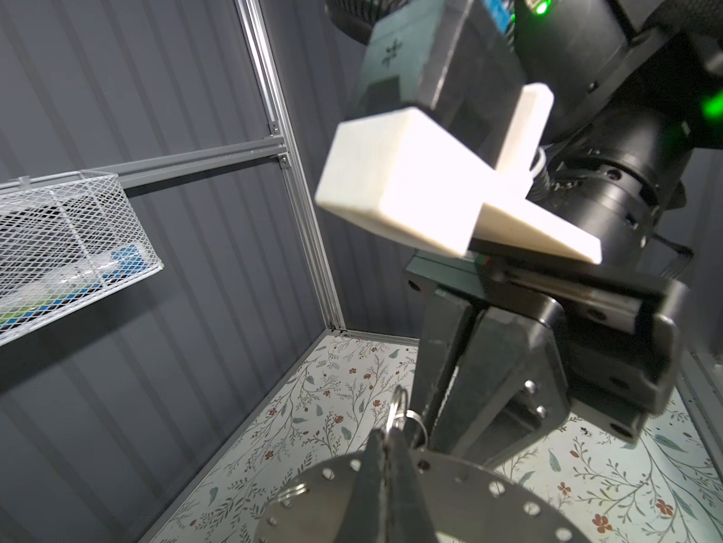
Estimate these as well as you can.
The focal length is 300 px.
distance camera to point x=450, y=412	106 millimetres
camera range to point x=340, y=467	113 millimetres
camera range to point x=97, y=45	425 millimetres
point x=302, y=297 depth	793 millimetres
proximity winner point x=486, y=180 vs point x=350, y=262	point x=486, y=180
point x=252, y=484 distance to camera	499 millimetres
